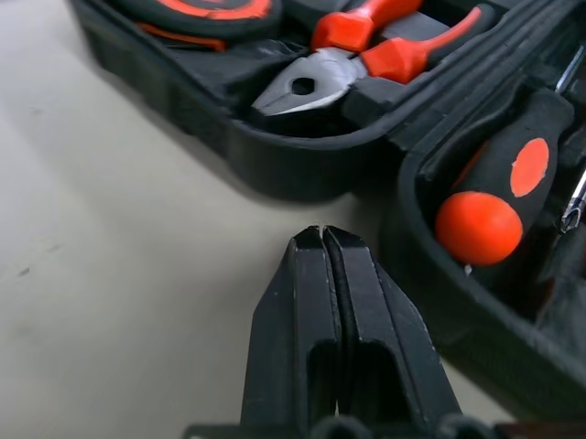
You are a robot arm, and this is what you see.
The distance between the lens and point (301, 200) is 0.110 metres.
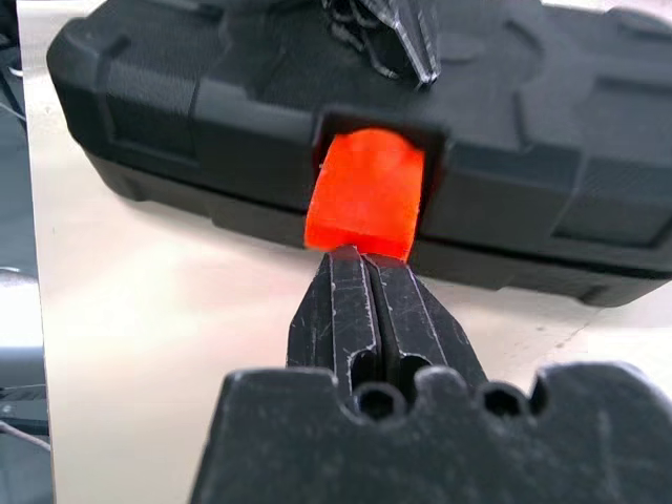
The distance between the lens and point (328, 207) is 0.106 metres.
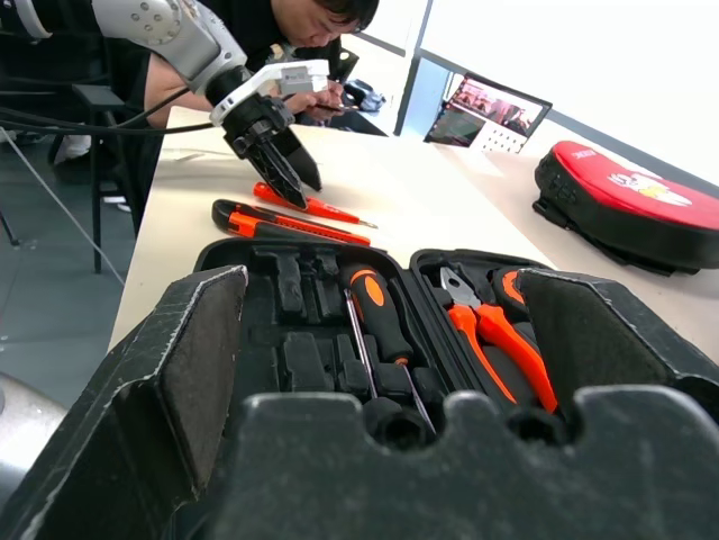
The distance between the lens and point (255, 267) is 0.312 metres.
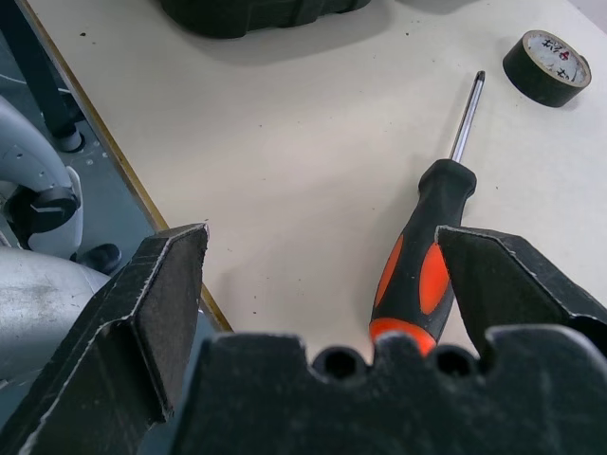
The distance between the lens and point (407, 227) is 0.155 metres.
